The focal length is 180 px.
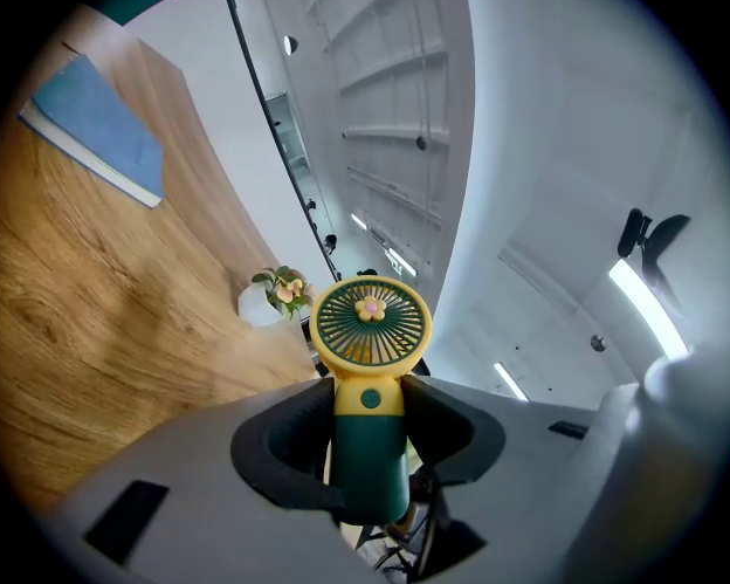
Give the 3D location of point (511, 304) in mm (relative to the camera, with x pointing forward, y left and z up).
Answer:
(2664, -2650, -227)

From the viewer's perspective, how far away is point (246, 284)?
37.8 cm

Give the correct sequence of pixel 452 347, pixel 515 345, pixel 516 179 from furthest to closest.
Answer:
pixel 452 347, pixel 515 345, pixel 516 179

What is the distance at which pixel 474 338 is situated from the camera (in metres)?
3.97

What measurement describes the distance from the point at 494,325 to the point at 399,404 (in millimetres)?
4225

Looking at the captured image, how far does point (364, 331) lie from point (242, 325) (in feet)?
0.97

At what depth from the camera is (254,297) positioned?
29.4 centimetres

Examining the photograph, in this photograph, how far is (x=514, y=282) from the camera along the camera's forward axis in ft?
8.07

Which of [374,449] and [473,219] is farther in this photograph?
[473,219]

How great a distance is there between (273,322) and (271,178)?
0.60m

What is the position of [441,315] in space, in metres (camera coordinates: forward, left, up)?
(3.009, -1.369, -0.418)

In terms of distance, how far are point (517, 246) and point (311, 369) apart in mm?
3153

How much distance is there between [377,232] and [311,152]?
314.1 centimetres

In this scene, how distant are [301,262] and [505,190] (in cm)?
211.9

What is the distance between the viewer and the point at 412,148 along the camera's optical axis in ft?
9.66

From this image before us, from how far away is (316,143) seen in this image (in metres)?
4.07

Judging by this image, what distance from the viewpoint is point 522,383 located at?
2.88 meters

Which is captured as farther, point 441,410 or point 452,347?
point 452,347

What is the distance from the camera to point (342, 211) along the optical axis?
607.4cm

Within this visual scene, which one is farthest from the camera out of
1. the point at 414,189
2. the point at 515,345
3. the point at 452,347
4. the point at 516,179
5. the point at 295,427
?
the point at 452,347

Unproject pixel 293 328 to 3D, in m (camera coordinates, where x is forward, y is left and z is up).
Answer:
(0.583, 0.249, -0.126)

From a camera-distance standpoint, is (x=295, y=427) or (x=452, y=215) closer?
(x=295, y=427)

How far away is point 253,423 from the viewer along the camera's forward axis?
0.04 meters
